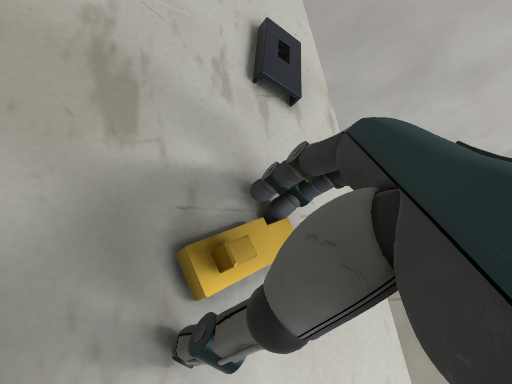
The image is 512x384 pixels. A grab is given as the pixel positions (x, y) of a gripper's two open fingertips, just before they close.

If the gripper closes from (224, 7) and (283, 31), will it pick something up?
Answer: No

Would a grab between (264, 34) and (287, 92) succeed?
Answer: No

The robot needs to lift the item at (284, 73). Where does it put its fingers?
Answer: [[244, 58], [302, 72]]

